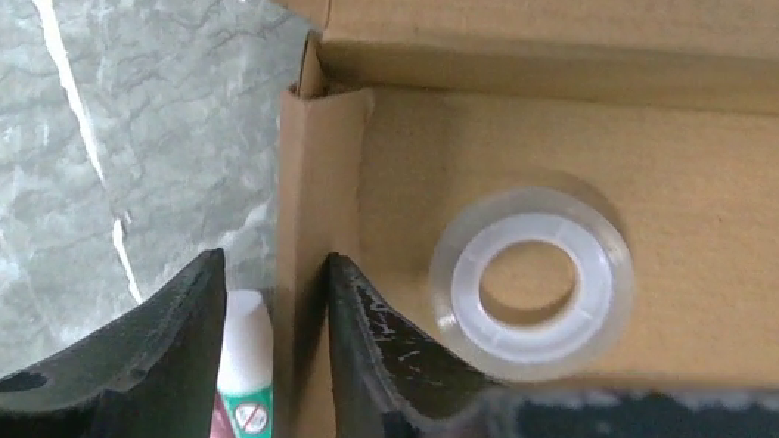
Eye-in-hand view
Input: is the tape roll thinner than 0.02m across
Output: No
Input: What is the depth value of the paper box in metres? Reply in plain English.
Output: Roughly 0.104m from the viewpoint.
